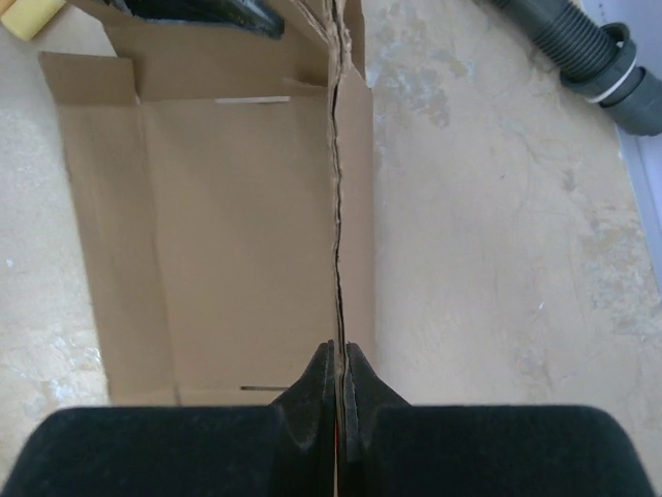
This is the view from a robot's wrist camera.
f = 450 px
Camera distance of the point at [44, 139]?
39.7 cm.

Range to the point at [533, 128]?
The point at [533, 128] sits about 45.9 cm away.

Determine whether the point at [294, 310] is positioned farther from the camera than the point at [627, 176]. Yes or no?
no

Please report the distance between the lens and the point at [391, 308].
About 45.4 cm from the camera.

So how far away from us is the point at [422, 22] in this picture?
Somewhere near 43.4 cm.

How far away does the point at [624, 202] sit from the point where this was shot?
48.2 cm, roughly.

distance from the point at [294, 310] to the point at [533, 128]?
Around 30.7 cm.

